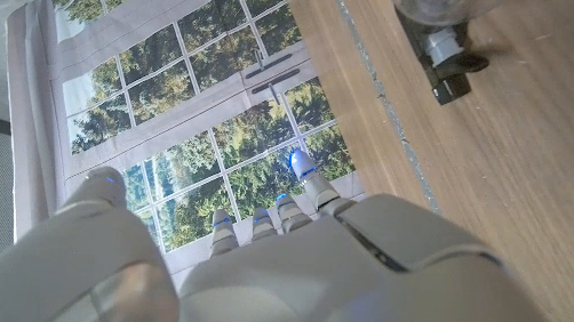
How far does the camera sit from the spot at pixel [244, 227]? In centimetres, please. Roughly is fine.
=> 57 cm
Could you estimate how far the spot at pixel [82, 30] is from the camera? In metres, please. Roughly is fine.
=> 0.76 m
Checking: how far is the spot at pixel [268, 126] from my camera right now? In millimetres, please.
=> 627 mm
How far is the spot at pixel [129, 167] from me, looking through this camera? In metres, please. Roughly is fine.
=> 0.63 m
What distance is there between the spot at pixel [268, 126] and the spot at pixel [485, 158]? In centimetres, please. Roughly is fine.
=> 46 cm
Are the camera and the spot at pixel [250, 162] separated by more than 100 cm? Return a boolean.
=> false
